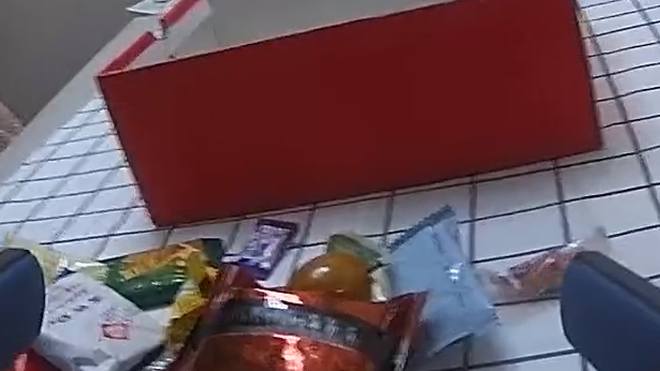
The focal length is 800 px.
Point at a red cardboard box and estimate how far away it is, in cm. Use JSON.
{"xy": [427, 54], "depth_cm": 41.9}
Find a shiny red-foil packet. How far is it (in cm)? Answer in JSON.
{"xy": [308, 364], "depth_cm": 26.1}
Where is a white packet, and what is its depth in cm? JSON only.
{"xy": [99, 335], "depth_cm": 33.4}
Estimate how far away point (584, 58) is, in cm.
40.9
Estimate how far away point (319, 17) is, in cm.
64.5
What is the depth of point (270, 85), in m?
0.44
